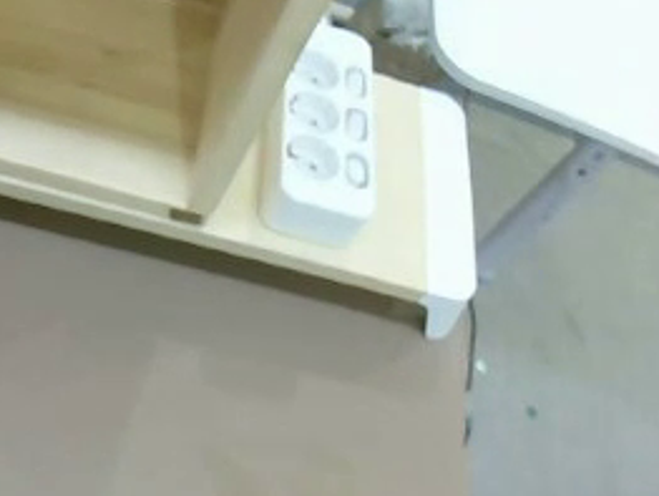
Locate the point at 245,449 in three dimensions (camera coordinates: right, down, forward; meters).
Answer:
(-0.053, 0.131, 0.584)

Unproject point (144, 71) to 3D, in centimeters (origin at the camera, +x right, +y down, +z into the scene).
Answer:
(-12.6, -12.4, 62.0)

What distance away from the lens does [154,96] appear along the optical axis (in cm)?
61.3

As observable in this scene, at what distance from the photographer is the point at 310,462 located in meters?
0.598

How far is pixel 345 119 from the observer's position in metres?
0.645

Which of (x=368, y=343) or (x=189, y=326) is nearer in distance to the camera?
(x=189, y=326)

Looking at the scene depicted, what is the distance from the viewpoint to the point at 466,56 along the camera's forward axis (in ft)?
2.990

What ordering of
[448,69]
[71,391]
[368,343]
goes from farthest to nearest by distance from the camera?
[448,69] → [368,343] → [71,391]

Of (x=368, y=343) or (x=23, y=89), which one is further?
(x=368, y=343)

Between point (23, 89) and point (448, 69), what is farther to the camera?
point (448, 69)

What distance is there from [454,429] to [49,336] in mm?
297

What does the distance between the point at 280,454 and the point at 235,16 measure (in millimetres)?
290

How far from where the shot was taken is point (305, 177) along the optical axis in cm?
60.3

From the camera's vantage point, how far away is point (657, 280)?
89.27 inches

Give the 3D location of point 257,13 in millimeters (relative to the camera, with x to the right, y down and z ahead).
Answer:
(-38, -133, 507)

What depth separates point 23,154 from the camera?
550 mm

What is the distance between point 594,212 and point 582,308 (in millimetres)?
316

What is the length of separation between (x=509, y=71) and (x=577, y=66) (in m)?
0.111

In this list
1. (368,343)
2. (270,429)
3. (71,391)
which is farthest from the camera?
(368,343)

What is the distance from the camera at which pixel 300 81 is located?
648 mm

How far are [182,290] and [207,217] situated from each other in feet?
0.216

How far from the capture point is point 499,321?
1971 mm

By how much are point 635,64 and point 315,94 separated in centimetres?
55.9
